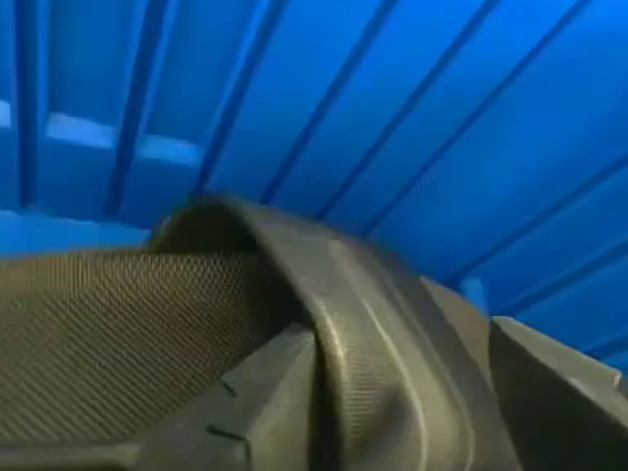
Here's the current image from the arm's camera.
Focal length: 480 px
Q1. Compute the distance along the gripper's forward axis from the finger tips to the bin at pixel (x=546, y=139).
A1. Approx. 0.105 m

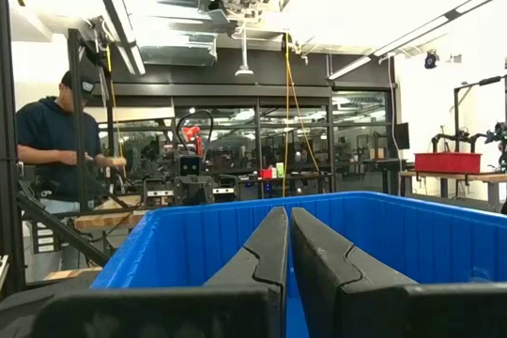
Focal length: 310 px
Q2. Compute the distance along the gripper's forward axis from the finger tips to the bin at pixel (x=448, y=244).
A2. Approx. 0.262 m

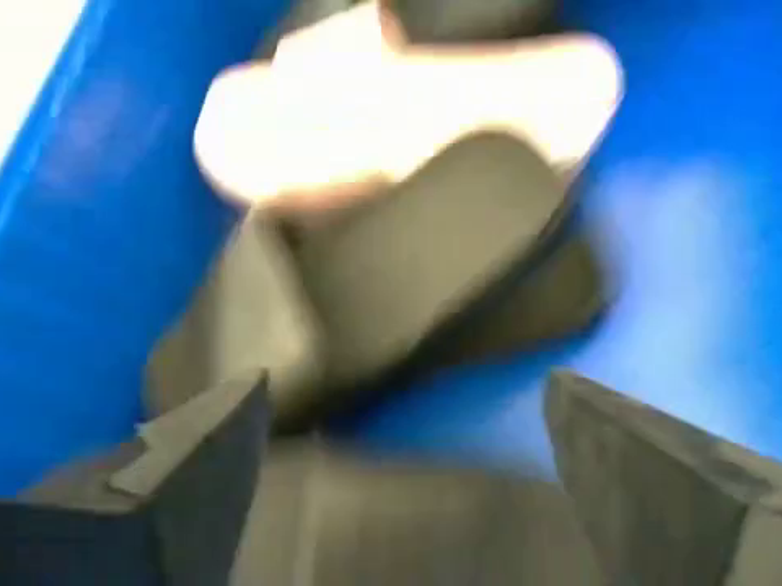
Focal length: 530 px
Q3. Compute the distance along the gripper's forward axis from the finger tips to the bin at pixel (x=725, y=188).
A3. Approx. 0.193 m

